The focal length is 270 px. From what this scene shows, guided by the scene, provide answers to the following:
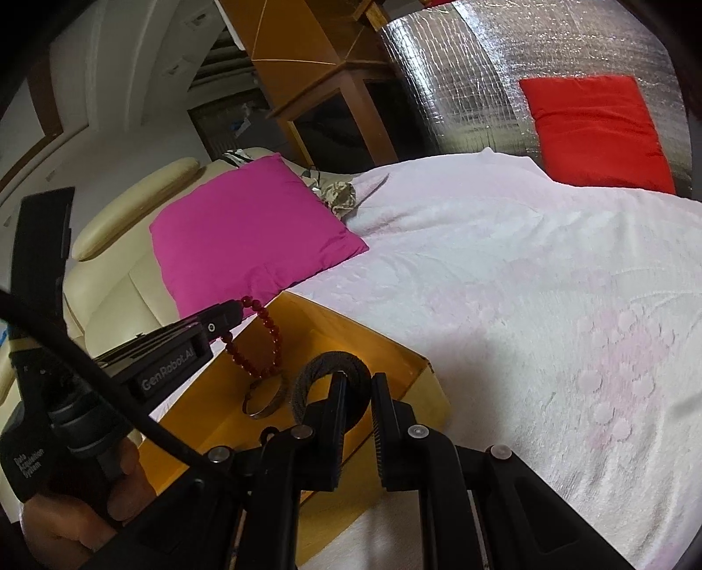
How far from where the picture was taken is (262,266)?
448mm

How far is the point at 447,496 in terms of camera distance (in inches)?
1.91

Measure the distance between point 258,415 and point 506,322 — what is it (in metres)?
0.251

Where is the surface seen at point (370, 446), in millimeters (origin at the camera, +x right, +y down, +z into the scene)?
(7, 67, 121)

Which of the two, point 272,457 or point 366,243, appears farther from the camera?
point 366,243

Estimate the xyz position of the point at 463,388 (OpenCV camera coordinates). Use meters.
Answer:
(0.083, 0.061, 0.191)

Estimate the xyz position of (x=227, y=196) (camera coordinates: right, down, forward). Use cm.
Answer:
(-26.8, -23.8, 48.9)

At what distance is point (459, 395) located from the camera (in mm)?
187

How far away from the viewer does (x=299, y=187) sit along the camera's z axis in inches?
21.07

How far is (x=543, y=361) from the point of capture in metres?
0.169

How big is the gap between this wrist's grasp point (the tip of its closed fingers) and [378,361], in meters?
0.087

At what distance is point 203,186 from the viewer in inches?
19.77

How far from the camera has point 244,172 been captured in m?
0.523

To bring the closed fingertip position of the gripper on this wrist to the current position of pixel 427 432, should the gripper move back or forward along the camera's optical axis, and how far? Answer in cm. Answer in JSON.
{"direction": "back", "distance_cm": 5.4}

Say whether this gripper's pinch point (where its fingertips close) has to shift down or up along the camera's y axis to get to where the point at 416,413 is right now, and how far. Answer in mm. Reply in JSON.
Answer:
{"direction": "down", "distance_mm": 21}

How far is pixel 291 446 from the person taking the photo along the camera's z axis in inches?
2.74

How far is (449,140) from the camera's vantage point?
785 millimetres

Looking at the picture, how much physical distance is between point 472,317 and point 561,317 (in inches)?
3.47

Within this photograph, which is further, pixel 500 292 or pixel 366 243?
pixel 366 243

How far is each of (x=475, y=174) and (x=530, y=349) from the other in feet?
1.323

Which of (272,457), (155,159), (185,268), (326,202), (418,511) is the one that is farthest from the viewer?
(155,159)

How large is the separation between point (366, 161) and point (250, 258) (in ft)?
2.004

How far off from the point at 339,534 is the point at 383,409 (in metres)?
0.124

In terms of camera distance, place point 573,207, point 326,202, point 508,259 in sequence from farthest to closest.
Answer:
point 326,202
point 573,207
point 508,259

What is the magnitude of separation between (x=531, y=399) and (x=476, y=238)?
27.0 centimetres

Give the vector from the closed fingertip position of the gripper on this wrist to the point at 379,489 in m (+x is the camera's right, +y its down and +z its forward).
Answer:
(0.014, 0.075, 0.011)
